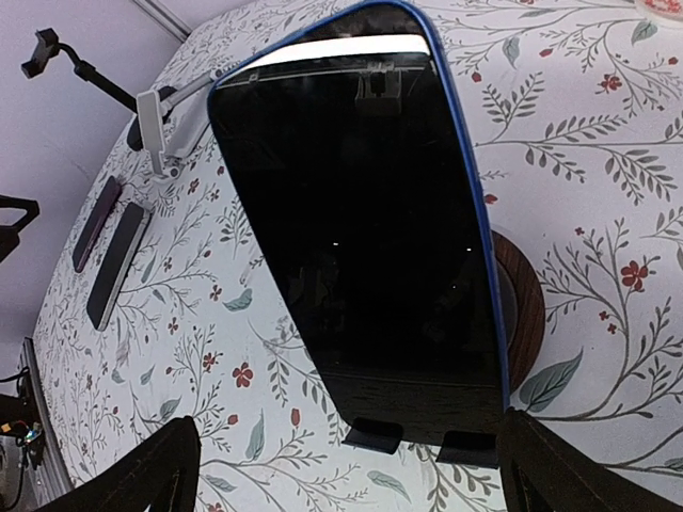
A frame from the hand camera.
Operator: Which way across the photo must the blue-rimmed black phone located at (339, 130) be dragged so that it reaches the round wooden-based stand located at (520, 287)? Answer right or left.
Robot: right
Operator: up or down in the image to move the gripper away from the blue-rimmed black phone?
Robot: down
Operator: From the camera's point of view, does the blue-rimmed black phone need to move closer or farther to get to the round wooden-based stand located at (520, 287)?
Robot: farther
